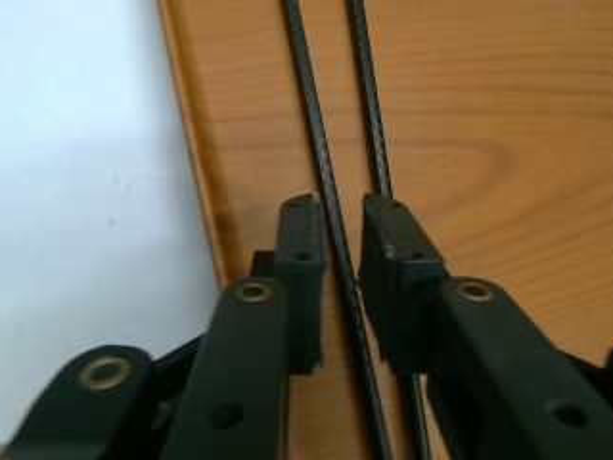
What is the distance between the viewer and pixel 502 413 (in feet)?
0.163

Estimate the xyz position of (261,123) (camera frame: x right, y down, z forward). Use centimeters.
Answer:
(-1.4, -3.4, 13.4)

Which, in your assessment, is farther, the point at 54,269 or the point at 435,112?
the point at 435,112

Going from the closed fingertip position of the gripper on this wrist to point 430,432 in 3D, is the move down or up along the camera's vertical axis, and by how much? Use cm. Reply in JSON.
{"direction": "down", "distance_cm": 5.5}

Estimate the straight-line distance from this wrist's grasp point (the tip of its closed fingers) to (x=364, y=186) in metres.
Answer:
0.031

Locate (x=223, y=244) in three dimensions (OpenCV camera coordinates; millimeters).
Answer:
(-24, 4, 121)

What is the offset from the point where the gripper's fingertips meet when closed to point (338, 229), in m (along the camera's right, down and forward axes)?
(-0.002, -0.002, 0.010)

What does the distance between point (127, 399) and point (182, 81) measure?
0.098 metres

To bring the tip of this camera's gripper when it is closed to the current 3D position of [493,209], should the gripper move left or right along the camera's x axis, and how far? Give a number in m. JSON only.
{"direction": "right", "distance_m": 0.055}

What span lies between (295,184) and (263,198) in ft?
0.038

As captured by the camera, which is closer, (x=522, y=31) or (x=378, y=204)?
(x=378, y=204)

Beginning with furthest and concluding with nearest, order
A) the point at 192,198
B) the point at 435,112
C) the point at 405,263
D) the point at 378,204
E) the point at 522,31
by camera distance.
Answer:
1. the point at 522,31
2. the point at 435,112
3. the point at 192,198
4. the point at 378,204
5. the point at 405,263

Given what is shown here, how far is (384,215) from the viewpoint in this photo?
0.093 metres

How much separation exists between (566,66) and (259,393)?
8.00 inches

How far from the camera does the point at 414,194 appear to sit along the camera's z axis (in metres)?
0.141

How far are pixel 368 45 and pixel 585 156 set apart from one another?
0.101 metres

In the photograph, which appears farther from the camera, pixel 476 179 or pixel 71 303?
pixel 476 179

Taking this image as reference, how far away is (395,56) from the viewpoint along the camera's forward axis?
15.8cm

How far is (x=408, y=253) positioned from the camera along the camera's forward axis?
3.09 inches

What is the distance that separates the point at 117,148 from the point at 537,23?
7.36 inches

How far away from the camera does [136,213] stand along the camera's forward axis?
0.407ft

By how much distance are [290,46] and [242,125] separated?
3.8cm

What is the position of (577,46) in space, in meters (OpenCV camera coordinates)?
(0.126, -0.085, 0.190)

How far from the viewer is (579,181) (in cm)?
16.4

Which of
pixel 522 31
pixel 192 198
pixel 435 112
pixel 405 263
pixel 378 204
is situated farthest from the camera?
pixel 522 31

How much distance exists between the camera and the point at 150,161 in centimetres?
13.0

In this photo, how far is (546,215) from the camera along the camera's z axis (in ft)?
0.504
